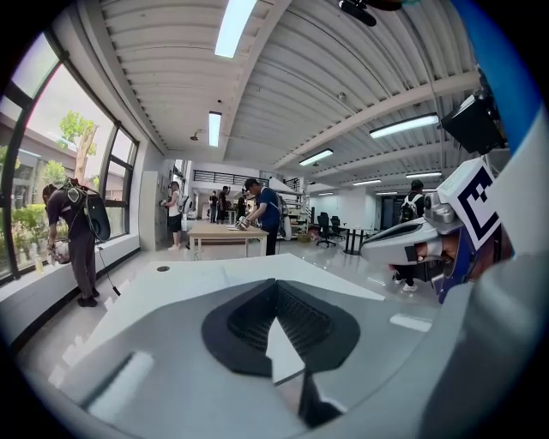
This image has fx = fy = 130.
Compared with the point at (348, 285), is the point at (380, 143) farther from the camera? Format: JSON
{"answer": true}
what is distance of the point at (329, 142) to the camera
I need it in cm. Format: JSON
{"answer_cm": 286}
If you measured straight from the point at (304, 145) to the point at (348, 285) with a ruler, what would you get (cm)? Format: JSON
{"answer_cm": 347}
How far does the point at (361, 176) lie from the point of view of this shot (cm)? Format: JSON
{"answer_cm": 469}
